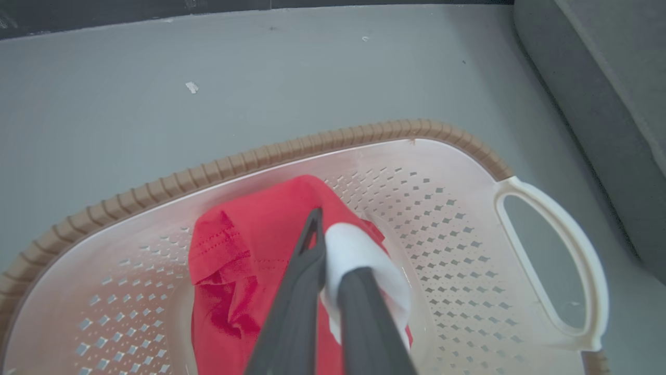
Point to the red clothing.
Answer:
[244,249]

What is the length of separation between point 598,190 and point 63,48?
0.732 meters

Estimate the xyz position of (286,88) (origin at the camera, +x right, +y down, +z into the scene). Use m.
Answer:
(-0.061, -0.125, 0.342)

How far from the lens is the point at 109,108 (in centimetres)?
28.4

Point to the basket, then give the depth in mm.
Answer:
(447,218), 192 mm

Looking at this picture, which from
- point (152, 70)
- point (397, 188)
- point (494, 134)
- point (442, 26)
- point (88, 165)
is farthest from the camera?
point (442, 26)

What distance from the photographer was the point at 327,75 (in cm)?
35.7

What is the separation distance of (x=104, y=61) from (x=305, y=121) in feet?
0.833

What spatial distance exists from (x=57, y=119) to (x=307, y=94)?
0.950 ft

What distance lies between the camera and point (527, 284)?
155mm

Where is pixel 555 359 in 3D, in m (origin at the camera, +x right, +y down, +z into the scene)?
(0.132, 0.105, 0.142)

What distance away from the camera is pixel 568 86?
319 mm

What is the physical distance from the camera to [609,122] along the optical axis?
0.287 meters

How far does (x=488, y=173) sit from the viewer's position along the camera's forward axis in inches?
6.07

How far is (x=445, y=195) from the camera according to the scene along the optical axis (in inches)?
7.27

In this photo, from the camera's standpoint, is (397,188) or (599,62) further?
(599,62)

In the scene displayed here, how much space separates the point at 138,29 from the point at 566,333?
500mm

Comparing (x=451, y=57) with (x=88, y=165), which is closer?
(x=88, y=165)

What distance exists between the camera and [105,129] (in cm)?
27.7
